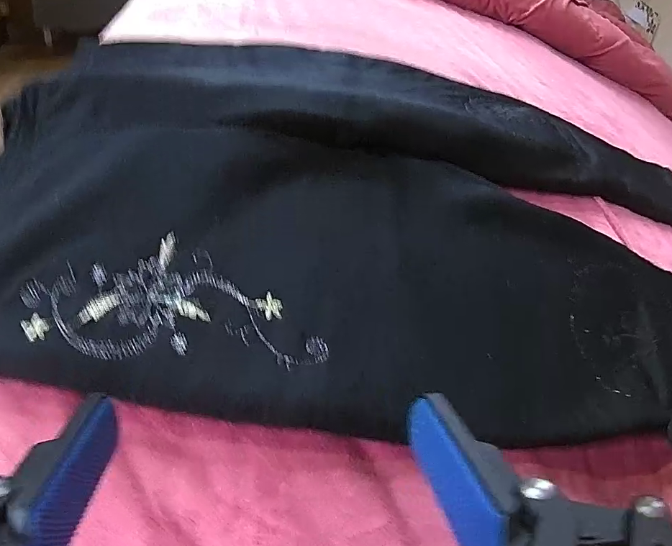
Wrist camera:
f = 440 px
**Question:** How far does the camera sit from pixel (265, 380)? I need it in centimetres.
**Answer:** I'd say 20.4 centimetres.

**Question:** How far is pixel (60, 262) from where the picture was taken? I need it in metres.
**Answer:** Pixel (60, 262) sits about 0.208 metres away.

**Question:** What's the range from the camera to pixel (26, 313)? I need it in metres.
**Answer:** It's about 0.185 metres away.

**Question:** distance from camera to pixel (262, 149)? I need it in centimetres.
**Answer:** It's about 29.6 centimetres away.

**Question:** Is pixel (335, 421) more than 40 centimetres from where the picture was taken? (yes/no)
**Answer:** No.

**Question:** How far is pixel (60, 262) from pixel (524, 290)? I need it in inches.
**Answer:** That's roughly 11.4 inches.

